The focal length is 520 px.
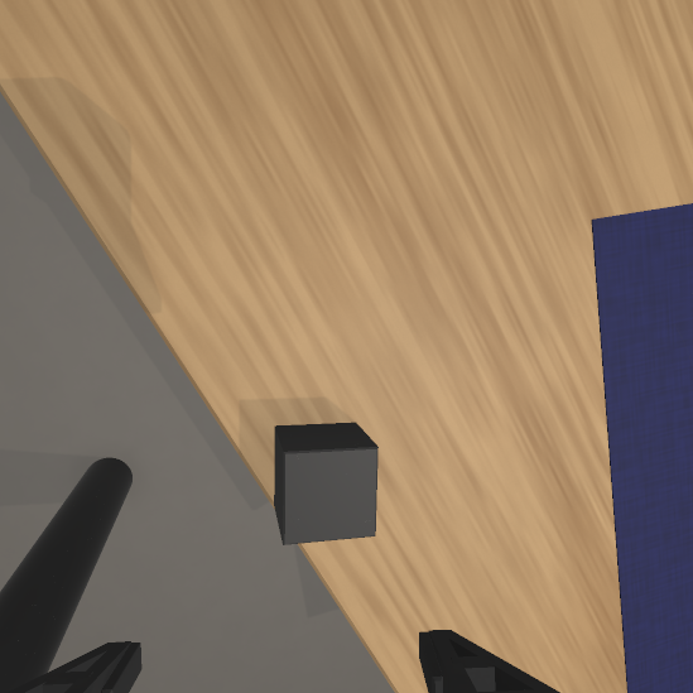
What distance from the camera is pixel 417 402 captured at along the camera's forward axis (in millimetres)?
271

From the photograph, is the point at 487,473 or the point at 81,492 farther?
the point at 81,492

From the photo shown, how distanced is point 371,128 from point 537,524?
9.15 inches

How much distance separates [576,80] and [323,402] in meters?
0.209

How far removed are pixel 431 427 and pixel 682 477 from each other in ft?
0.553

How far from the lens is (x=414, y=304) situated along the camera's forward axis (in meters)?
0.264

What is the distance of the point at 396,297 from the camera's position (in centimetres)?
26.1

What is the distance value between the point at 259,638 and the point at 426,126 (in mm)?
1209

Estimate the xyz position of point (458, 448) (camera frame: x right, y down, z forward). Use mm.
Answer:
(60, 55, 280)

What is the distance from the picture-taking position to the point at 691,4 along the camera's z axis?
277 mm

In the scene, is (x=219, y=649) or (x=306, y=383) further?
(x=219, y=649)

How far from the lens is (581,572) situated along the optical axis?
0.309 metres

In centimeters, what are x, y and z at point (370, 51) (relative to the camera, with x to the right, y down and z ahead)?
(1.1, -13.7, 24.3)

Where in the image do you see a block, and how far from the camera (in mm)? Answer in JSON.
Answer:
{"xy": [325, 482], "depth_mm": 221}

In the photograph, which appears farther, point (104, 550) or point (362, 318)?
point (104, 550)

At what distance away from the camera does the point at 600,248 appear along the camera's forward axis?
0.927ft

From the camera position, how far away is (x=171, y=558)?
43.19 inches

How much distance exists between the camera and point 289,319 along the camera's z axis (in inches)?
9.85
